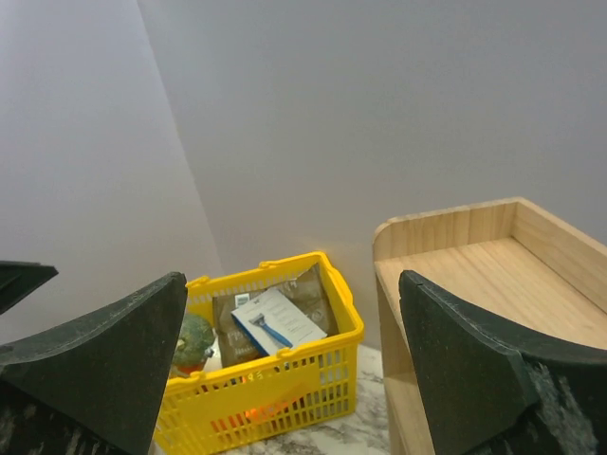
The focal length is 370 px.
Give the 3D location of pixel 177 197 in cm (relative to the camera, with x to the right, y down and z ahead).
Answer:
(-35.0, -8.7, 101.5)

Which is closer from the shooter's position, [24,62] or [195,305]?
[24,62]

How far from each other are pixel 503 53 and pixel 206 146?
710mm

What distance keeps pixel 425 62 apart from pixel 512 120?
0.521 feet

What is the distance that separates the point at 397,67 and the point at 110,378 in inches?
24.69

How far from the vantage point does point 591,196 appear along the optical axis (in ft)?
1.753

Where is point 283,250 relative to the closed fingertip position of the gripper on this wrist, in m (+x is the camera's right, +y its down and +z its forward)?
(-0.055, 0.037, 0.850)

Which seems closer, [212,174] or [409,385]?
[409,385]

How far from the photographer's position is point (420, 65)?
0.582 m

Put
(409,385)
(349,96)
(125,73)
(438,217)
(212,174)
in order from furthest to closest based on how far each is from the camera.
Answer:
(212,174) > (125,73) > (349,96) > (409,385) > (438,217)

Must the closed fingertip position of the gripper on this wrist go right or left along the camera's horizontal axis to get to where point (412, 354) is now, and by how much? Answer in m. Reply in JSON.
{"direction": "right", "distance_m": 0.044}

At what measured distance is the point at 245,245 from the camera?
3.535 feet

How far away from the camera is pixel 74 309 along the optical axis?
0.827 metres

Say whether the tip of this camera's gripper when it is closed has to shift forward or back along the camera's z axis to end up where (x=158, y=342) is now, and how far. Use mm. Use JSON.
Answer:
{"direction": "back", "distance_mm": 28}

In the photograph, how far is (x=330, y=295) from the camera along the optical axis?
0.839m

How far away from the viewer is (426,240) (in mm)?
490

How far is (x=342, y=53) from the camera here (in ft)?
2.132

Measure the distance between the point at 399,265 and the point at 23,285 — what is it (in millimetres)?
453

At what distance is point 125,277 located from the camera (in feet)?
3.008

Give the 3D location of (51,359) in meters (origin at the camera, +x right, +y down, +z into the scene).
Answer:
(-0.049, 0.025, 0.071)

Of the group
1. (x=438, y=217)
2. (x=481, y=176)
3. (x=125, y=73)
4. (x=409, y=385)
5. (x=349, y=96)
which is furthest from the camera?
(x=125, y=73)

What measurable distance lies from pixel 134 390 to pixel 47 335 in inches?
1.20

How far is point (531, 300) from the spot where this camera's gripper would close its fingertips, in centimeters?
33.7

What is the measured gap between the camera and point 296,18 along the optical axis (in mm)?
670

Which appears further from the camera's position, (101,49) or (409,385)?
(101,49)

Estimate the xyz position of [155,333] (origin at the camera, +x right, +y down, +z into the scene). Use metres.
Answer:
(-0.048, 0.033, 0.118)

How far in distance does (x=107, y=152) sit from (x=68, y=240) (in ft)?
0.706
